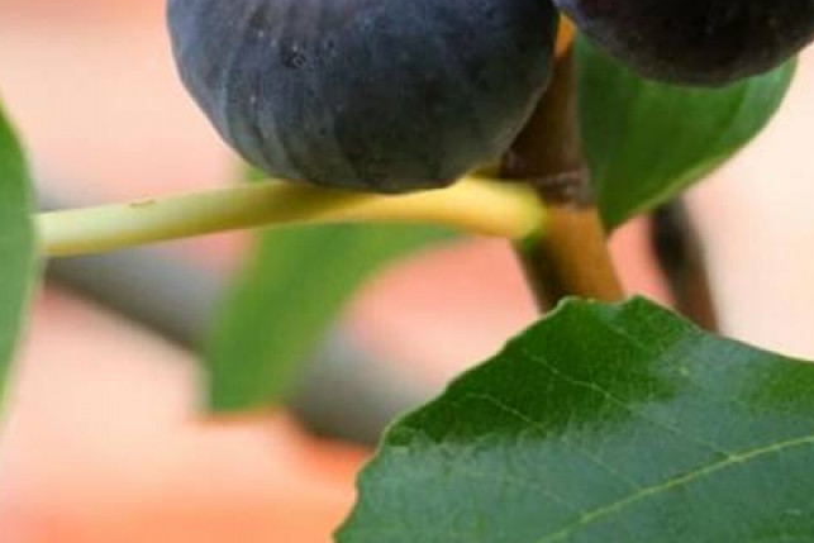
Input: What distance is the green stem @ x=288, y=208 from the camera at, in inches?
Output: 16.6 inches
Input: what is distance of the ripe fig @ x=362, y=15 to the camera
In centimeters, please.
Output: 40.0 centimeters
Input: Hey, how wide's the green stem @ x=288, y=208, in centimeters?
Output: 0.5 centimeters
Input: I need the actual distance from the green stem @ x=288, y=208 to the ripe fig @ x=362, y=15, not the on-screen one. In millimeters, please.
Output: 32 millimeters
